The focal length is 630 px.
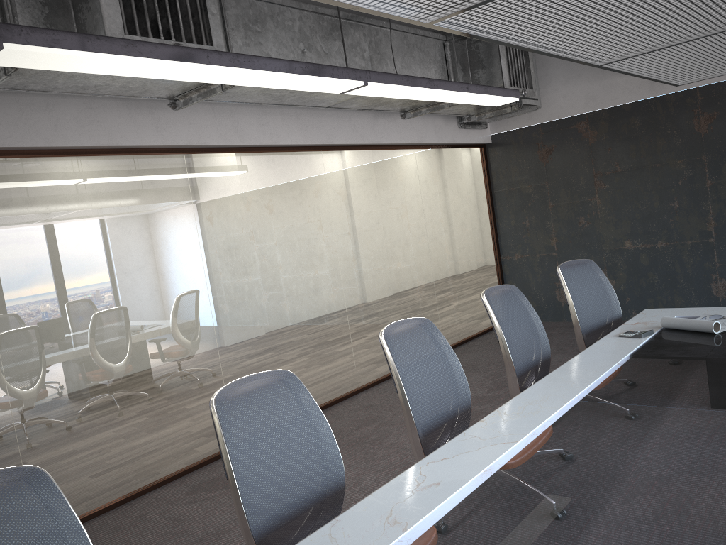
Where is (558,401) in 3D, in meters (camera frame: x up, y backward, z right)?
(-0.57, -2.79, 0.87)

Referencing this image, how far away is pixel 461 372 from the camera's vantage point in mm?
3115

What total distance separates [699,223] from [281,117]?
15.4 ft

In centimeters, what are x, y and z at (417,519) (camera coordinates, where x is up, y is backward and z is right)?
(-75, -192, 17)

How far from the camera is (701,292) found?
23.0 feet

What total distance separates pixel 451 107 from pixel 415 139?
28.4 inches

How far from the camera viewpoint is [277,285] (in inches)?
218

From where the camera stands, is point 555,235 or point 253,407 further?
point 555,235

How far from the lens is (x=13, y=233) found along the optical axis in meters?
3.92

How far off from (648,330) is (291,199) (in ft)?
10.5

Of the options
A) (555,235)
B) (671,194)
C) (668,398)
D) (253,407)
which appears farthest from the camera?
(555,235)

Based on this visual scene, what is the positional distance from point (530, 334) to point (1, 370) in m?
3.20

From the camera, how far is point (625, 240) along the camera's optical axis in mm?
7445

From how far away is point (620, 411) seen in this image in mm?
2566

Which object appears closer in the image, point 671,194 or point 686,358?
point 686,358

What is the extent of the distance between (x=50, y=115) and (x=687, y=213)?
6341mm

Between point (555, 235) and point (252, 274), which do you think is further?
point (555, 235)

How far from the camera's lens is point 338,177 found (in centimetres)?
622

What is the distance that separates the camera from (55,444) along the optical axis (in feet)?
13.2

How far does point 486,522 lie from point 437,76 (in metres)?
4.64

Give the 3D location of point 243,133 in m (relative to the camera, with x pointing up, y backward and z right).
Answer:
(1.14, -5.19, -0.99)

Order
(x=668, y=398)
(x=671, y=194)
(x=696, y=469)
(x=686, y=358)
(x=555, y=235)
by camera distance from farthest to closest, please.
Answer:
(x=555, y=235) > (x=671, y=194) > (x=686, y=358) > (x=668, y=398) > (x=696, y=469)

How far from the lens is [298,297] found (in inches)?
225
